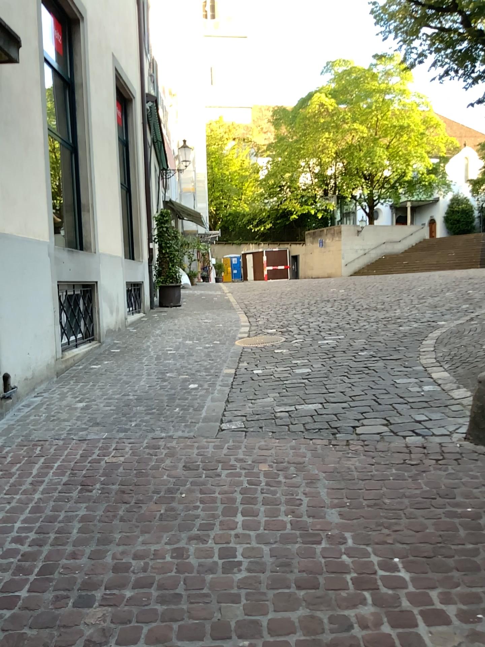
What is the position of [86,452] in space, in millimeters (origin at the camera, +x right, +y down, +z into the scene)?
(-1035, 904, 3561)

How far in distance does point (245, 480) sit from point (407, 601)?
1.24m

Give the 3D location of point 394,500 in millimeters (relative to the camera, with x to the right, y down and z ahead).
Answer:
(788, 950, 2764)

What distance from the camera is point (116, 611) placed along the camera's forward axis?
201 centimetres

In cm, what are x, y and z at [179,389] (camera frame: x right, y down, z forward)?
(-57, 67, 492)

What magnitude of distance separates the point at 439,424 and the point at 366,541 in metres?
1.79

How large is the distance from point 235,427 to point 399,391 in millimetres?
1494

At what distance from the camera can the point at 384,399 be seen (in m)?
4.43

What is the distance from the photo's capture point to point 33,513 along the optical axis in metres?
2.79

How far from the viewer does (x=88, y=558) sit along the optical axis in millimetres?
2361

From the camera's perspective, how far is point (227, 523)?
103 inches

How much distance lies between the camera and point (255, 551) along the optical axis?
2361 mm

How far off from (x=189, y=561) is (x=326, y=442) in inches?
61.3

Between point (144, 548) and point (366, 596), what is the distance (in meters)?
0.99

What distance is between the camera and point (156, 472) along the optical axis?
3227 millimetres

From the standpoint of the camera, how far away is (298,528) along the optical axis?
8.31 feet

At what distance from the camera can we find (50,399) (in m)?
4.64
